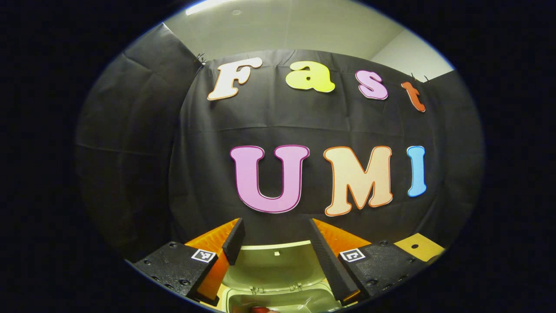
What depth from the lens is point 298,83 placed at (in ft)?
1.749

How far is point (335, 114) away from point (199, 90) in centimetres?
68.0

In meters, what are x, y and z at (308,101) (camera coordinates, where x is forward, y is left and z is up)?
(0.521, -0.127, 0.270)

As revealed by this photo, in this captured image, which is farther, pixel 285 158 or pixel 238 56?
pixel 238 56

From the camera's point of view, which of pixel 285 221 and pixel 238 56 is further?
pixel 238 56

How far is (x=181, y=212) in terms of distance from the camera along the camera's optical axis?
528 mm

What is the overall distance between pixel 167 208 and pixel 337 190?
2.507ft

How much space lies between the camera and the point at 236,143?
0.537 meters

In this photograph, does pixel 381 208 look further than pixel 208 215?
No

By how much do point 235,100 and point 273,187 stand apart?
0.452 meters

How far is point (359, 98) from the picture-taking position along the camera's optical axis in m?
0.507

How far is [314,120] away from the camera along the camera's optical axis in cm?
51.0

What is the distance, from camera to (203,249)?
0.231 ft

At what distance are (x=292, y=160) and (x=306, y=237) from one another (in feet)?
1.245

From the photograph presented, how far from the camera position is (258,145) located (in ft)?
1.721

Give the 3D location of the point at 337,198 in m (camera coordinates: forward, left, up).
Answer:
(0.481, -0.230, -0.170)

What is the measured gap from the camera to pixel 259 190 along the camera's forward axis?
530 millimetres
